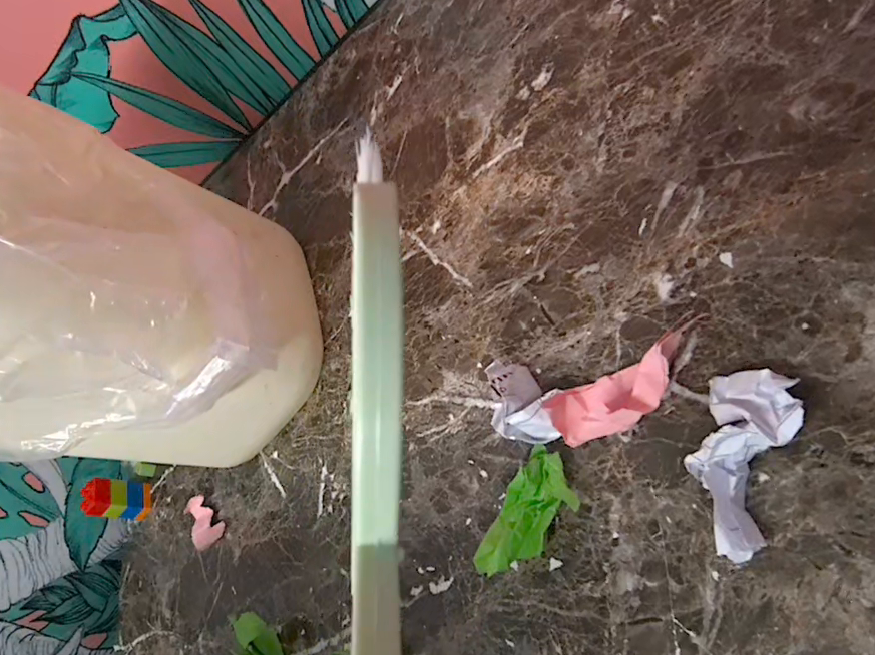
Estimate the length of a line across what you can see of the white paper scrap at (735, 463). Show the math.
Physical span ~ 6.9 cm
Edges: (714, 536), (764, 369)
Apparent span = sqrt((764 - 714)**2 + (536 - 369)**2) = 174 px
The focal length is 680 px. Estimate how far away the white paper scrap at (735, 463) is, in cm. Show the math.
Distance = focal length * physical span / apparent span = 680 * 6.9 / 174 = 27.0 cm
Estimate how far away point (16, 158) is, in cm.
42.2
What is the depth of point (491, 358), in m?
0.420
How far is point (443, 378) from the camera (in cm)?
45.0
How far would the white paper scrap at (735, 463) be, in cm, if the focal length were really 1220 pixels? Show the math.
Distance = focal length * physical span / apparent span = 1220 * 6.9 / 174 = 48.4 cm
